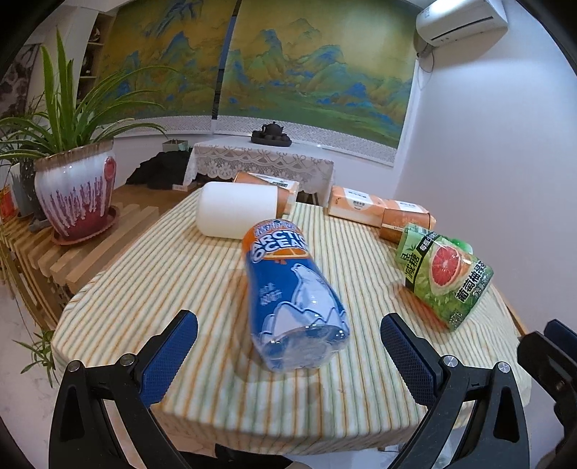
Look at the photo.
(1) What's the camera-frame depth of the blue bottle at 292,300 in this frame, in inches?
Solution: 5.1 inches
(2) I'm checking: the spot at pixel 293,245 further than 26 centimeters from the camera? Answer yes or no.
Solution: no
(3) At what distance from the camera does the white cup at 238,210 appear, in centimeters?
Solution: 25.5 centimeters
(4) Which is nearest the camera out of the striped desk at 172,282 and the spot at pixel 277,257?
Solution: the spot at pixel 277,257
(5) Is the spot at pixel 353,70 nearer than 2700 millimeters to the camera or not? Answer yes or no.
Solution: yes
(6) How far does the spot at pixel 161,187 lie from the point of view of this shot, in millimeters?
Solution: 1273 millimeters
